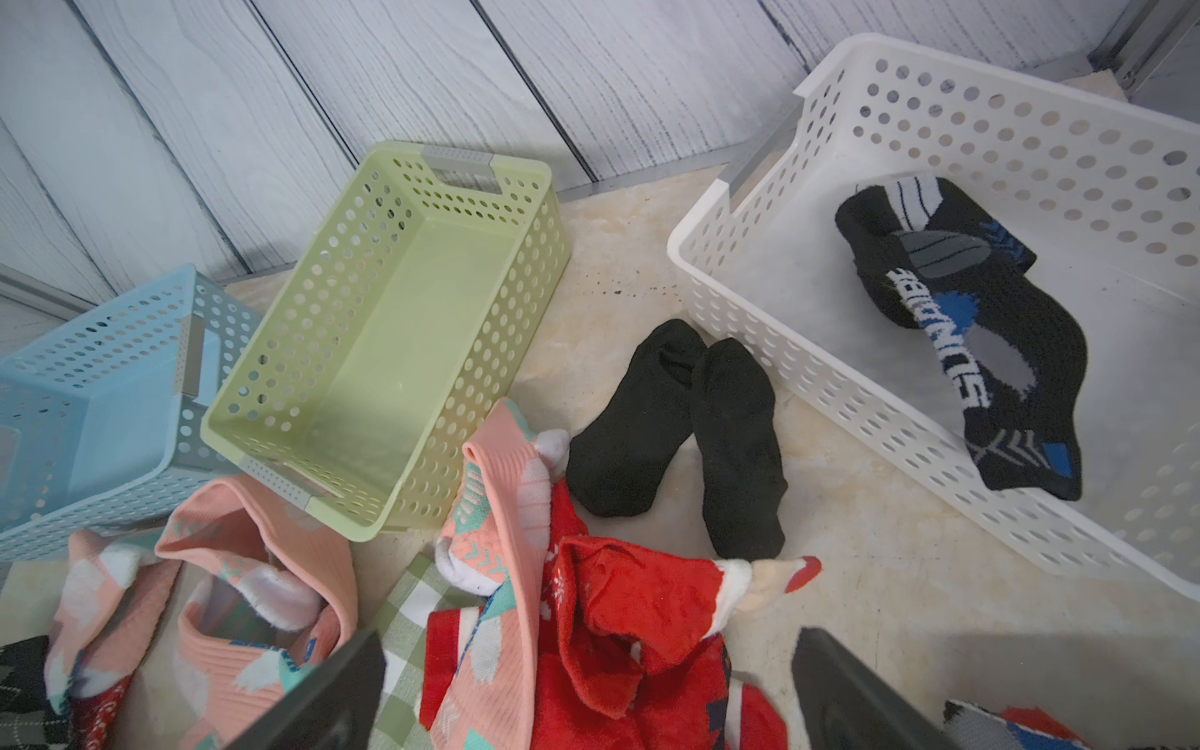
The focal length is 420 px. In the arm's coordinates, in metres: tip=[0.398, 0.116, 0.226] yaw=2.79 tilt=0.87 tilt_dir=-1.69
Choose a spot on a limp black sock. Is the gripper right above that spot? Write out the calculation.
Limp black sock: at (1010, 345)
Going straight down, the gripper lands at: (664, 603)
Offset right in the picture ≈ 0.175 m
Offset up in the picture ≈ 0.110 m
Picture right, in the arm's axes = (cos(yaw), sin(yaw)) = (cos(2.79), sin(2.79)) = (-0.939, 0.344)
Picture up, in the arm's axes = (-sin(yaw), cos(yaw)) = (-0.344, -0.939)
Move = offset right · picture right + offset up · picture up = 0.175 · (-0.939, 0.344) + 0.110 · (-0.344, -0.939) = (-0.202, -0.043) m
New position = tip + move = (0.398, 0.116) + (-0.202, -0.043) = (0.196, 0.073) m
Distance to move = √((-0.202)² + (-0.043)²) = 0.207 m
Lined up (within 0.02 m)? 0.207 ≥ 0.02, so no
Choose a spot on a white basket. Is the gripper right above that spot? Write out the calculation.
White basket: at (1077, 165)
Going straight down, the gripper lands at: (664, 603)
Offset right in the picture ≈ 0.261 m
Offset up in the picture ≈ 0.231 m
Picture right, in the arm's axes = (cos(yaw), sin(yaw)) = (cos(2.79), sin(2.79)) = (-0.939, 0.344)
Picture up, in the arm's axes = (-sin(yaw), cos(yaw)) = (-0.344, -0.939)
Move = offset right · picture right + offset up · picture up = 0.261 · (-0.939, 0.344) + 0.231 · (-0.344, -0.939) = (-0.325, -0.127) m
New position = tip + move = (0.398, 0.116) + (-0.325, -0.127) = (0.073, -0.011) m
Distance to move = √((-0.325)² + (-0.127)²) = 0.349 m
Lined up (within 0.02 m)? 0.349 ≥ 0.02, so no
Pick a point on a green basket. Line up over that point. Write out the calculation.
Green basket: at (377, 365)
Going straight down, the gripper lands at: (664, 603)
Offset right in the picture ≈ -0.274 m
Offset up in the picture ≈ 0.189 m
Picture right, in the arm's axes = (cos(yaw), sin(yaw)) = (cos(2.79), sin(2.79)) = (-0.939, 0.344)
Picture up, in the arm's axes = (-sin(yaw), cos(yaw)) = (-0.344, -0.939)
Move = offset right · picture right + offset up · picture up = -0.274 · (-0.939, 0.344) + 0.189 · (-0.344, -0.939) = (0.192, -0.272) m
New position = tip + move = (0.398, 0.116) + (0.192, -0.272) = (0.590, -0.156) m
Distance to move = √(0.192² + (-0.272)²) = 0.333 m
Lined up already (within 0.02 m)? 0.333 ≥ 0.02, so no
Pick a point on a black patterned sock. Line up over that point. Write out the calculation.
Black patterned sock: at (914, 204)
Going straight down, the gripper lands at: (664, 603)
Offset right in the picture ≈ 0.187 m
Offset up in the picture ≈ 0.244 m
Picture right, in the arm's axes = (cos(yaw), sin(yaw)) = (cos(2.79), sin(2.79)) = (-0.939, 0.344)
Picture up, in the arm's axes = (-sin(yaw), cos(yaw)) = (-0.344, -0.939)
Move = offset right · picture right + offset up · picture up = 0.187 · (-0.939, 0.344) + 0.244 · (-0.344, -0.939) = (-0.260, -0.165) m
New position = tip + move = (0.398, 0.116) + (-0.260, -0.165) = (0.138, -0.049) m
Distance to move = √((-0.260)² + (-0.165)²) = 0.308 m
Lined up already (within 0.02 m)? 0.308 ≥ 0.02, so no
